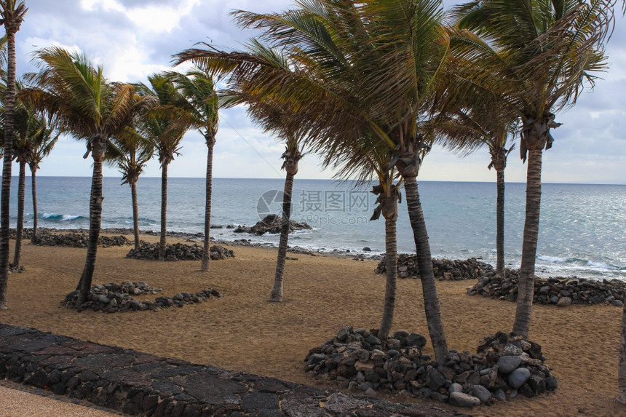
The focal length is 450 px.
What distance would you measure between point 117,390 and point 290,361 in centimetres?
272

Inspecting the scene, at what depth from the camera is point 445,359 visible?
19.8ft

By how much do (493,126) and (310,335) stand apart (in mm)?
5291

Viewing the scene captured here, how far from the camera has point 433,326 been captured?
6141 mm

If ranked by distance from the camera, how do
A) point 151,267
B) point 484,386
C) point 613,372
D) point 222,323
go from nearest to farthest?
point 484,386 < point 613,372 < point 222,323 < point 151,267

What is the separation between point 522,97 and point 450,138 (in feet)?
16.2

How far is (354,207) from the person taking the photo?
247 feet

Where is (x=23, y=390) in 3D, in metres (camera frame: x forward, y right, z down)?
(5.64, -3.62, 2.28)

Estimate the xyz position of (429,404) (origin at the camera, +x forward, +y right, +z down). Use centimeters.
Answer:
(541, 140, 236)

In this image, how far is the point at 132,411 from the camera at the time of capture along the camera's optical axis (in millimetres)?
4984

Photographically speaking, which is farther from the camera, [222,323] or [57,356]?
[222,323]

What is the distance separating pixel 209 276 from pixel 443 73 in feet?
38.5

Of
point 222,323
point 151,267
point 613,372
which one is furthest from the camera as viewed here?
point 151,267

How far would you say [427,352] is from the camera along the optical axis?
758 cm

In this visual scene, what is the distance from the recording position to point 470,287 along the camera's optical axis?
531 inches

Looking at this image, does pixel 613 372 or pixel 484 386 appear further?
pixel 613 372

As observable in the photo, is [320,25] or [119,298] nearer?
[320,25]

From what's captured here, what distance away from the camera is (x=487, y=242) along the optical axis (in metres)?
37.9

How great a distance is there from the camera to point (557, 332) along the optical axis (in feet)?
29.9

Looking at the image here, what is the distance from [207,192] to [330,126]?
1141 centimetres

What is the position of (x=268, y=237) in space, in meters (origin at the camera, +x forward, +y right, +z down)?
(39.09, -3.82, 2.53)

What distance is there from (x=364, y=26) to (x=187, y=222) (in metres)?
50.4

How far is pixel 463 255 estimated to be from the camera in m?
31.6
